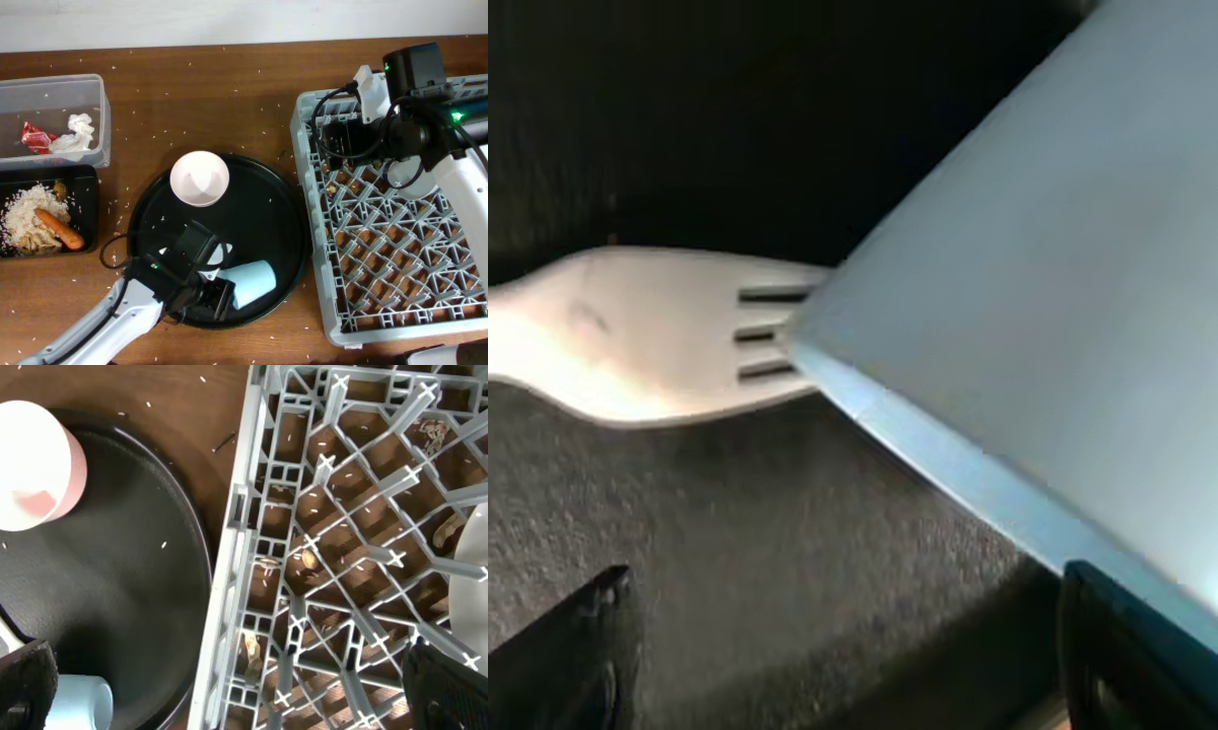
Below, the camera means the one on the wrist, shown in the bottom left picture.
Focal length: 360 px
> How far past the fingertips, in the pointing direction, is the white bowl near (16, 463)? Reply in plain English.
Approx. 290 mm.
> Tell me the sideways offset of the white bowl near (16, 463) relative to the end effector. Reply in plain English.
For the white bowl near (16, 463): 215 mm to the left.
> Robot self-check: advance 300 mm in gripper direction; still short of the grey dishwasher rack near (374, 498)? Yes or no?
No
> With respect to the gripper, is the grey dishwasher rack near (374, 498) located on the left or on the right? Reply in plain English.
Right, I think.
